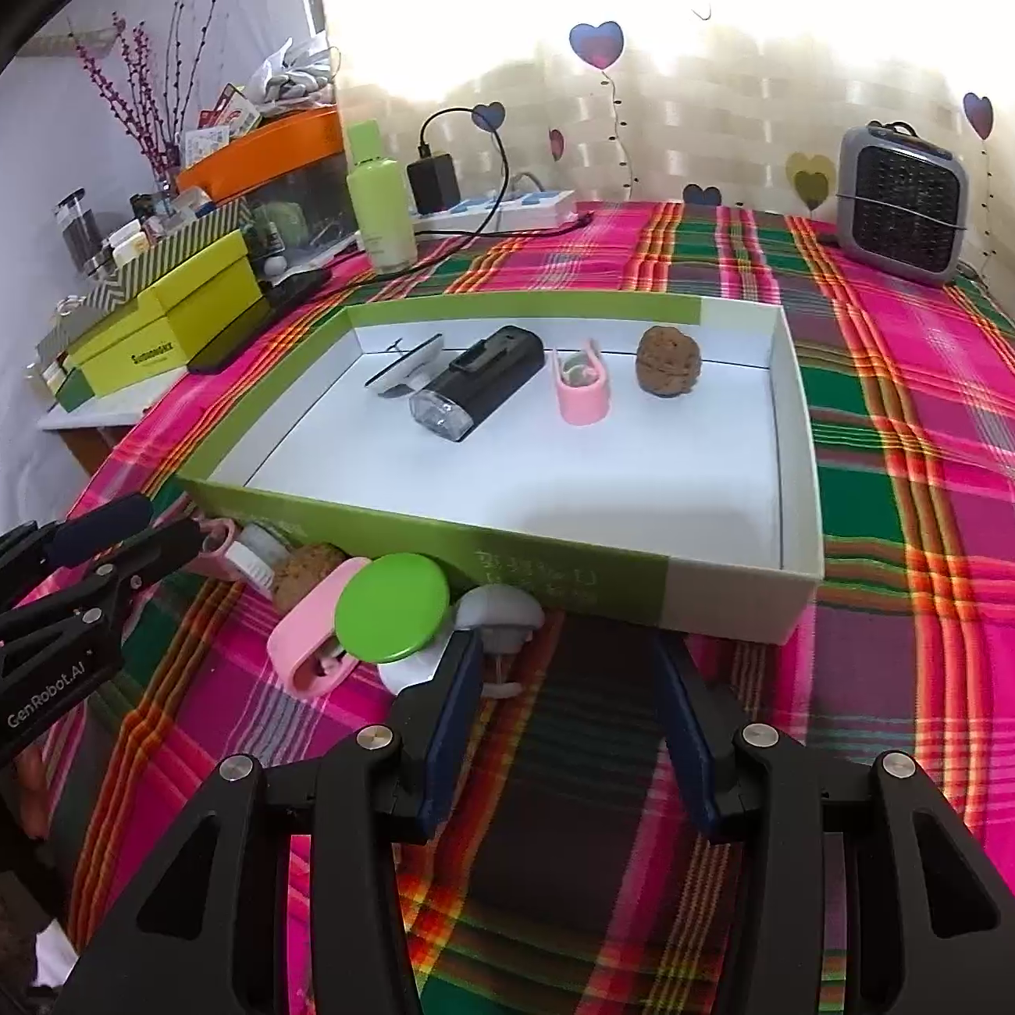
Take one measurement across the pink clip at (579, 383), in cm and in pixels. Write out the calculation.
Actual span ≈ 2.2 cm
Edges: (556, 388), (608, 377)
Apparent span = sqrt((608 - 556)^2 + (388 - 377)^2) = 53 px
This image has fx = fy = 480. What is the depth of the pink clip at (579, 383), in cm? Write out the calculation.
Distance = focal length * actual span / apparent span = 480 * 2.2 / 53 = 19.9 cm
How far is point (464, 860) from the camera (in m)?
0.10
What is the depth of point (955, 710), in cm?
9.9
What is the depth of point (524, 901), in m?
0.09
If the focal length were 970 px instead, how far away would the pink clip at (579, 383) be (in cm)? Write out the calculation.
Distance = focal length * actual span / apparent span = 970 * 2.2 / 53 = 40.3 cm
